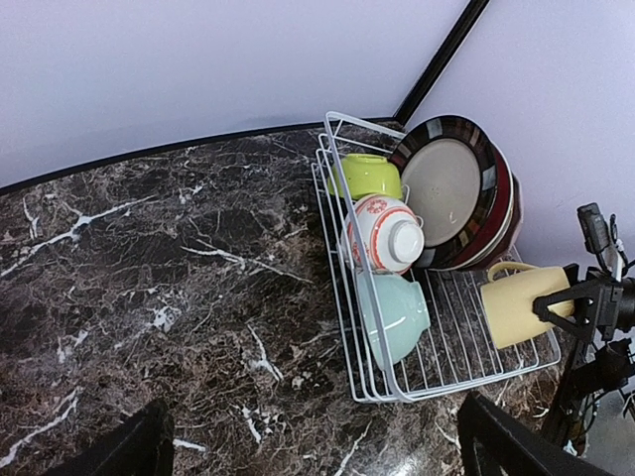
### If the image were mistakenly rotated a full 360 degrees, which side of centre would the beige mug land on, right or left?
right

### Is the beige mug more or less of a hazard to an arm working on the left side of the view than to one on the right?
less

